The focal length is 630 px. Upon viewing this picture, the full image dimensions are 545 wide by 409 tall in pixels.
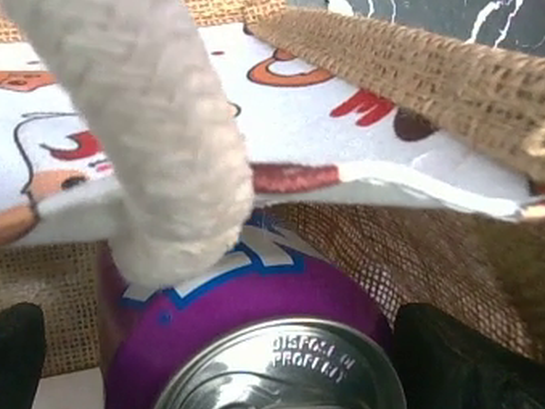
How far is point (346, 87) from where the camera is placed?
119 mm

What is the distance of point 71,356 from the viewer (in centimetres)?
21.5

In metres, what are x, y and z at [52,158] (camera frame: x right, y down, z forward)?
(-0.032, -0.007, 0.091)

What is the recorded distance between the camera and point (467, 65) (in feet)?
0.283

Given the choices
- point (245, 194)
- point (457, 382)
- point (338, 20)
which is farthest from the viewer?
point (338, 20)

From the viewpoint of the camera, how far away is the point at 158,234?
71 mm

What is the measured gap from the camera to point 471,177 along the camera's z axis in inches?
2.83

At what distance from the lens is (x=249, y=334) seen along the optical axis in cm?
10.6

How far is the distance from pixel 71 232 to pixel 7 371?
0.212ft

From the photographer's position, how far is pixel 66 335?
0.702 ft

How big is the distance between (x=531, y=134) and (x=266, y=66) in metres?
0.084

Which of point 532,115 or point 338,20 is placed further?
point 338,20

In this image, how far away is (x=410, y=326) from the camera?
135 mm

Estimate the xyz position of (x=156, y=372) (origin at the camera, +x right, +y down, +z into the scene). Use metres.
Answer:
(-0.020, 0.028, 0.105)

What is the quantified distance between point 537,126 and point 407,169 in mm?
15

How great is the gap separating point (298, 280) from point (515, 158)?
5.2 cm

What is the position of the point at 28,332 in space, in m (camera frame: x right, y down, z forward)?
(-0.054, 0.028, 0.137)

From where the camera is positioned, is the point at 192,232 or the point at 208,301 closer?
the point at 192,232

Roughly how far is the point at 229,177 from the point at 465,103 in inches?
1.43

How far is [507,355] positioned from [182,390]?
0.055m

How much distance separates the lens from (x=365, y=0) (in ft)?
0.730

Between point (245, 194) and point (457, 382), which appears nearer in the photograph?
point (245, 194)

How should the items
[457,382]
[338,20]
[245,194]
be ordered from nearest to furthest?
[245,194], [457,382], [338,20]
